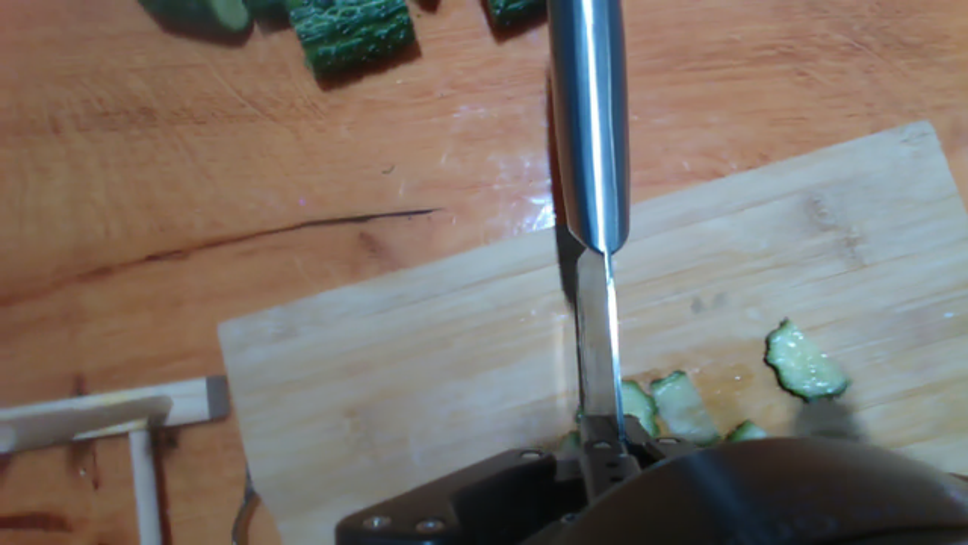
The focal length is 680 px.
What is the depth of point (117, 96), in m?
0.35
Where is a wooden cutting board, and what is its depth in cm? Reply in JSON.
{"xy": [401, 376], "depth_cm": 30.6}
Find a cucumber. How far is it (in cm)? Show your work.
Location: (811, 377)
Endpoints: (769, 335), (830, 396)
Size in pixels = sqrt((830 - 769)^2 + (396 - 335)^2) = 86 px
Physical size ≈ 3.4 cm
Distance = focal length * physical size / size in pixels = 680 * 3.4 / 86 = 26.9 cm
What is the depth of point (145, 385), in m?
0.33
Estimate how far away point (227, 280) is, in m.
0.34
